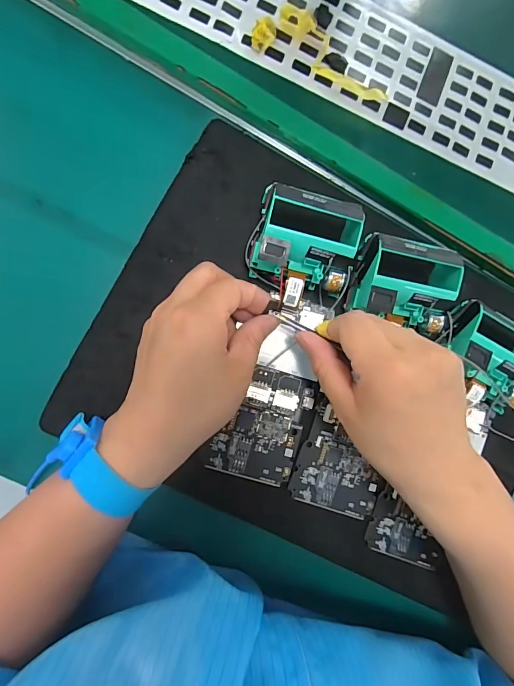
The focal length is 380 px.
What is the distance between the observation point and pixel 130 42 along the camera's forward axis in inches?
10.44

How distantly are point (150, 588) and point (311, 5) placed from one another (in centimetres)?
43.1

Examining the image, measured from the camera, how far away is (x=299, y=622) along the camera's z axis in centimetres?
21.5

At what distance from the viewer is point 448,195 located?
296mm

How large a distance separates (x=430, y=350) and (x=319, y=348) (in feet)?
0.21

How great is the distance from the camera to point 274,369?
0.893 feet

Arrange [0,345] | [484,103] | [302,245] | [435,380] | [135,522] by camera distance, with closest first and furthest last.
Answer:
[435,380] < [302,245] < [135,522] < [484,103] < [0,345]

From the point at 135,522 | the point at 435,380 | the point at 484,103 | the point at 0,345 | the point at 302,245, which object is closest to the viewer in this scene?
the point at 435,380

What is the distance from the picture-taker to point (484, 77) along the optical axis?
11.88 inches

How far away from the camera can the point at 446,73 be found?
11.69 inches

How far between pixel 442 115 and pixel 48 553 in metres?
0.40

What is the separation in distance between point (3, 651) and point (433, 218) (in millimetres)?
384

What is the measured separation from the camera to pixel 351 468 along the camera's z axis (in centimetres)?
27.9

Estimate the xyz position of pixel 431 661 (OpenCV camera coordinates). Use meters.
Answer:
(0.101, 0.184, 0.221)

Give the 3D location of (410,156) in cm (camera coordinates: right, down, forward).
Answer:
(11.7, -14.2, 29.2)

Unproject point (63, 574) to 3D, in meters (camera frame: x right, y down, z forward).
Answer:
(-0.110, 0.132, 0.219)

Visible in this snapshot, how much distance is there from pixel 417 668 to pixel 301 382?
174mm

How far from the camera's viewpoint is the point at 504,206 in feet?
0.99

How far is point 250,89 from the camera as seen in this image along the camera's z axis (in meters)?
0.27

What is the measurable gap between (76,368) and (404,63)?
0.33 metres

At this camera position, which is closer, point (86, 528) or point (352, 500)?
point (86, 528)

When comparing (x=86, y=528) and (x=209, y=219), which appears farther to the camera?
(x=209, y=219)
